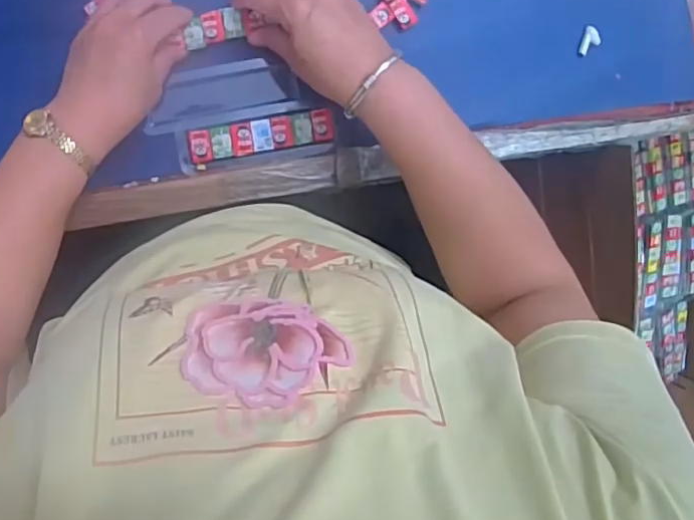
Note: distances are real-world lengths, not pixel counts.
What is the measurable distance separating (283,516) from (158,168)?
360 millimetres

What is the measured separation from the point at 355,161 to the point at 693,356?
731 millimetres

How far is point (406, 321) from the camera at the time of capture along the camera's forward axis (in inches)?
11.73

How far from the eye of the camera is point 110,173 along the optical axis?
1.613 ft

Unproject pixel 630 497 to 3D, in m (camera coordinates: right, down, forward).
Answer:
(0.121, 0.095, 0.220)

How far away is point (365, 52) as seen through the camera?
421 mm

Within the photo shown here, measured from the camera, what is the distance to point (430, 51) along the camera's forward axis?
529 millimetres

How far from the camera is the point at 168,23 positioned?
0.425 m

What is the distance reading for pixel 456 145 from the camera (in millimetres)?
431

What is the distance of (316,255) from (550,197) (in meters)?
0.436

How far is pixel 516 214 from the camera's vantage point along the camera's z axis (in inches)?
16.92

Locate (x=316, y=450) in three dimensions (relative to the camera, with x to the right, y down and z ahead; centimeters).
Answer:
(-0.9, 7.4, 23.6)

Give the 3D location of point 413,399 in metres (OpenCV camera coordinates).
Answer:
(0.030, 0.058, 0.258)

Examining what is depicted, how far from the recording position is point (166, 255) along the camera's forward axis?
39.7 cm

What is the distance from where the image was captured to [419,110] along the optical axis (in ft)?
1.398
